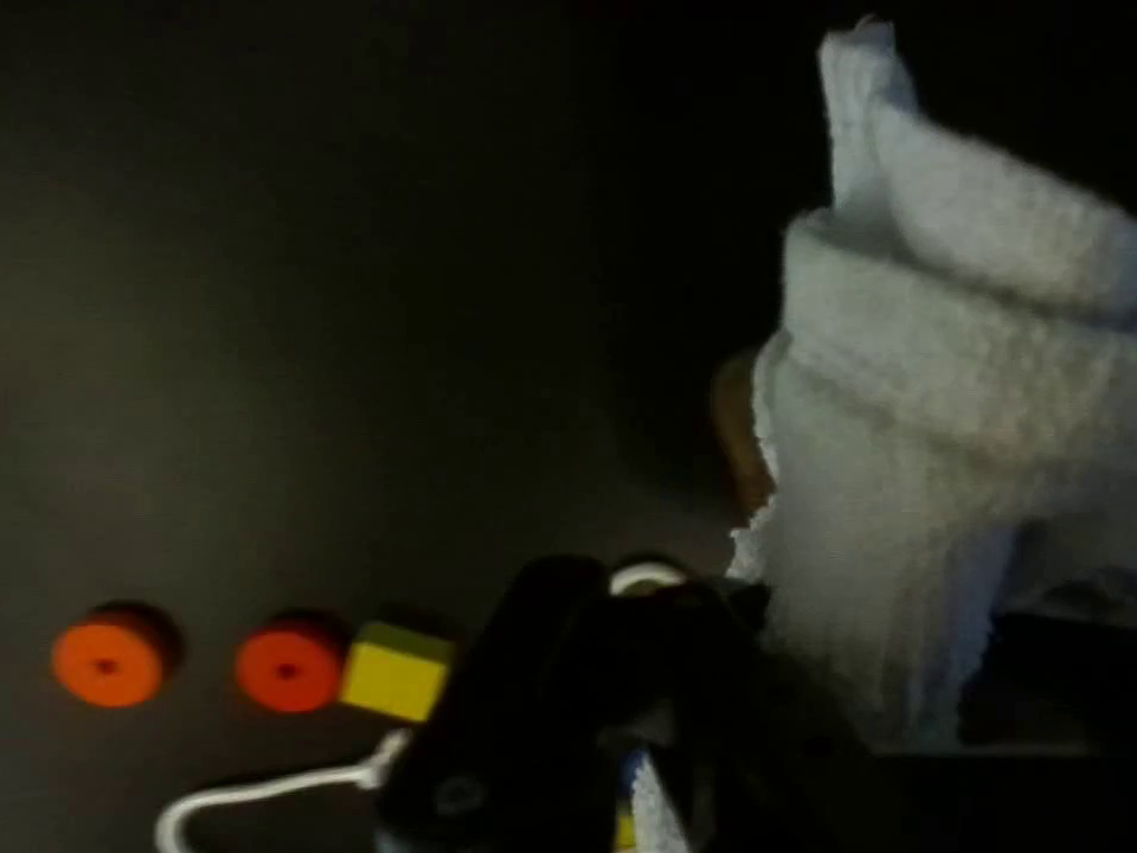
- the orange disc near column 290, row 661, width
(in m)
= 0.041
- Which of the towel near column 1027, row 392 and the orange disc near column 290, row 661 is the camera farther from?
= orange disc
